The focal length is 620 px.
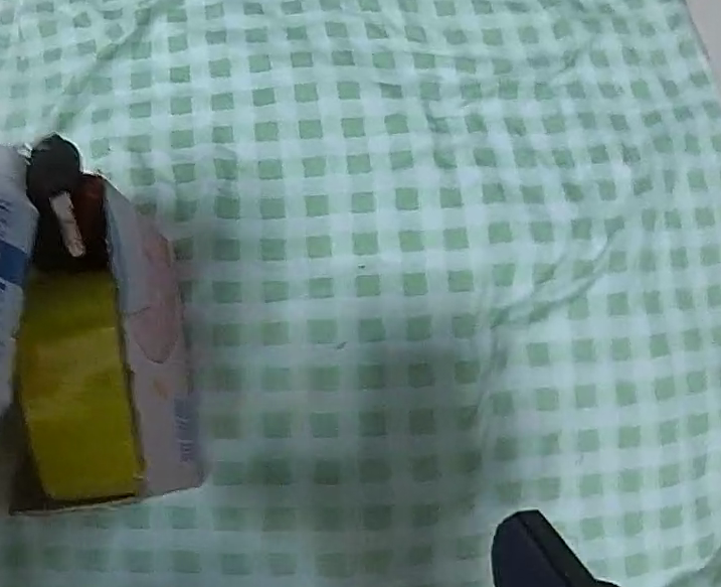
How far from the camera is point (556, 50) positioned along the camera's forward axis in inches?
17.23

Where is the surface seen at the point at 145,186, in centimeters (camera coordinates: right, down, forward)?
(-14.2, -7.4, 39.0)

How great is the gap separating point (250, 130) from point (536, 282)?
0.713ft

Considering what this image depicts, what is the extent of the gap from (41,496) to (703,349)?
44.0cm

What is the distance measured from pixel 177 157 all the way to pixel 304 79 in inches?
4.16

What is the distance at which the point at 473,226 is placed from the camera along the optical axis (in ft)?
1.33

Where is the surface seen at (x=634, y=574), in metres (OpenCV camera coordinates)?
(0.201, 0.186, 0.367)

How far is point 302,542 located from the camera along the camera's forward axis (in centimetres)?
35.3

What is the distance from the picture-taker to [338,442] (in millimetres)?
371

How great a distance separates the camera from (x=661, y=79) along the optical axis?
0.44 meters

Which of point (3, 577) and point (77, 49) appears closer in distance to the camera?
point (3, 577)

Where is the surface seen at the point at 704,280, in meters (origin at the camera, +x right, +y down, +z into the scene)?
(0.263, -0.015, 0.412)

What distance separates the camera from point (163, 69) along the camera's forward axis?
16.17 inches

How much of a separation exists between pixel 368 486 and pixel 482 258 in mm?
163

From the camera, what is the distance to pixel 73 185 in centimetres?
26.0

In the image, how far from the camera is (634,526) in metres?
0.38

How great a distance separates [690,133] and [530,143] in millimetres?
148

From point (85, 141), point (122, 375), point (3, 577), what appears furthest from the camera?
point (85, 141)

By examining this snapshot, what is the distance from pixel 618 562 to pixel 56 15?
590 mm

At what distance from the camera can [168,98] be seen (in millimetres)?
406

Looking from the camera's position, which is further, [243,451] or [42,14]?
[42,14]

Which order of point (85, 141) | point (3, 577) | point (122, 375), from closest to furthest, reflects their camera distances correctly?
point (122, 375) < point (3, 577) < point (85, 141)
